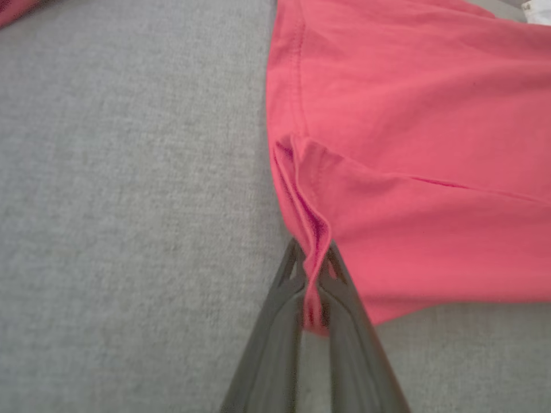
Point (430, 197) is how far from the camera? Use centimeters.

Its depth is about 12.6 centimeters.

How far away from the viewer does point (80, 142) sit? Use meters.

0.121 meters or so.

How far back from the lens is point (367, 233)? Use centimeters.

Somewhere near 11.9 centimeters.

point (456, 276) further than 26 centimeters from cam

no

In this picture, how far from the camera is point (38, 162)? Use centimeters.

The camera is 11.6 centimeters from point (38, 162).

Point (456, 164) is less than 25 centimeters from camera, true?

yes

